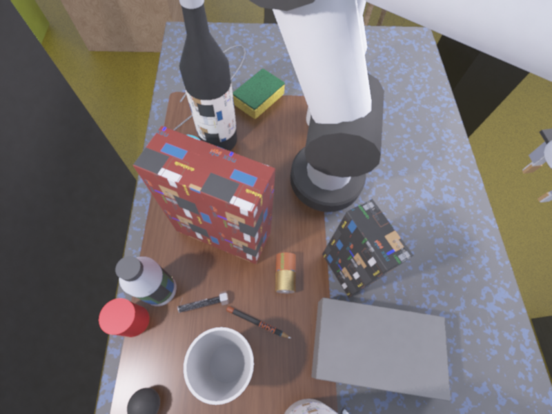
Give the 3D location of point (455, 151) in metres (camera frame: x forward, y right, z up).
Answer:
(0.677, 0.377, 0.116)

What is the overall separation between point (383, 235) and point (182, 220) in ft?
0.971

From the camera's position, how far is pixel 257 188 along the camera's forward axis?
37.3 cm

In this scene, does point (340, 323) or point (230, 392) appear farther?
point (340, 323)

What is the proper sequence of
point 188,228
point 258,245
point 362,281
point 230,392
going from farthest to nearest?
point 188,228 → point 258,245 → point 362,281 → point 230,392

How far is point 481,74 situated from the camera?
48.39 inches

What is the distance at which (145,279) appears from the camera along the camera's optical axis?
425 millimetres

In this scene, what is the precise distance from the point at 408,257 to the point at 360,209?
0.080 metres

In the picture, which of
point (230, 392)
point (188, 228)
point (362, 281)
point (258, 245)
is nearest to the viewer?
point (230, 392)

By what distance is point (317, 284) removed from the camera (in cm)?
54.6

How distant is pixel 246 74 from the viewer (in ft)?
2.445

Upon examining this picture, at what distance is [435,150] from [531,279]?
3.815 feet

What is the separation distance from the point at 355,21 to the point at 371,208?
210 mm

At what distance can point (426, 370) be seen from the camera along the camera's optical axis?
0.454 m

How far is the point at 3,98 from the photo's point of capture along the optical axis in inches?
29.26

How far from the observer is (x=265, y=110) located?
699 millimetres

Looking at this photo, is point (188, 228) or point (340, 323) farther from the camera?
point (188, 228)

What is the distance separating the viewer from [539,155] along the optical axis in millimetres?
503

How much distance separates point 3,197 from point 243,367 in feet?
2.251

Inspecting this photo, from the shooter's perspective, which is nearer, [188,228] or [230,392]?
[230,392]

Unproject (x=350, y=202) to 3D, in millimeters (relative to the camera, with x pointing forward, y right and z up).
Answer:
(586, 135, 8)

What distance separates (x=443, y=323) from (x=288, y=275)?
242mm

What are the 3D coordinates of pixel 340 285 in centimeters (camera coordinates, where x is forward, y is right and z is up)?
(54.8, 10.9, -13.3)
